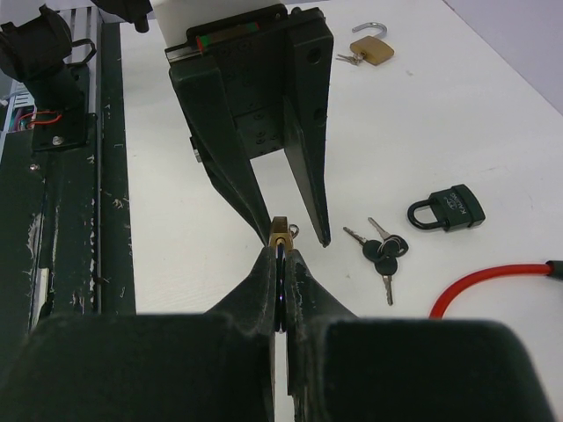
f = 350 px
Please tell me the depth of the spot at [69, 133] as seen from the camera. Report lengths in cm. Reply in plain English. The z-distance from the camera to the spot at [69, 133] is 49.2 cm.
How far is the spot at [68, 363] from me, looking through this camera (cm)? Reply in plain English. From the lens, the spot at [68, 363] is about 3.2 cm away.
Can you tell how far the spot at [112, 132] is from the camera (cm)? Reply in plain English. Measured from the camera, the spot at [112, 132] is 52.4 cm away.
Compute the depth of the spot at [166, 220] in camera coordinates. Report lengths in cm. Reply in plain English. From where the picture was taken, the spot at [166, 220] is about 43.1 cm away.
